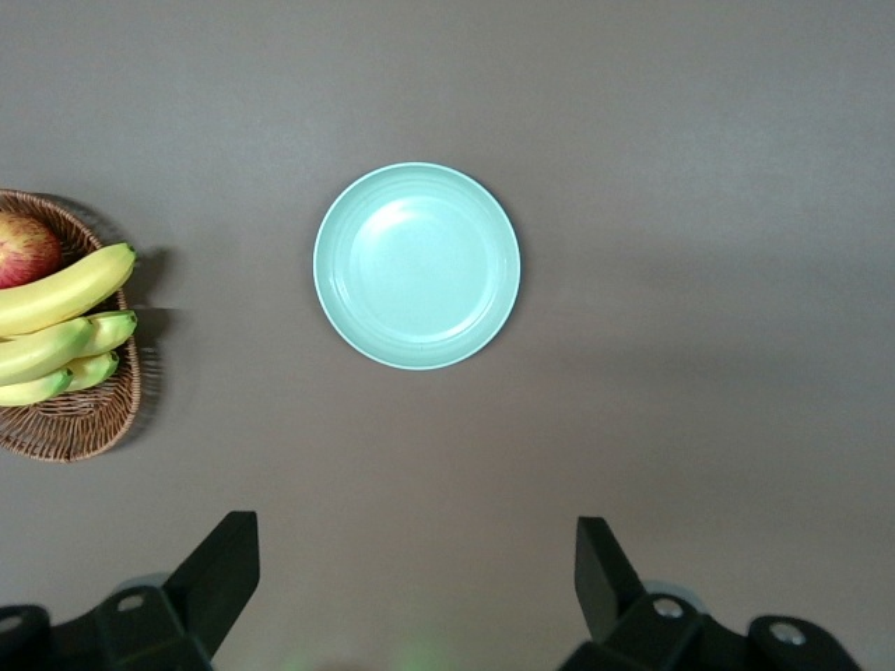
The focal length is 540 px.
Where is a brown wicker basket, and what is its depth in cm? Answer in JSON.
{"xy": [73, 427], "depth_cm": 58.6}
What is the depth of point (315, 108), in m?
0.508
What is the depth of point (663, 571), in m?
0.622
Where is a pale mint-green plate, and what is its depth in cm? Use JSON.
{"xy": [417, 248], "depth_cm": 53.5}
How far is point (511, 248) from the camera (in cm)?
51.2
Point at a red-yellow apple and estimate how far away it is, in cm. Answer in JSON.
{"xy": [30, 245], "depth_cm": 48.7}
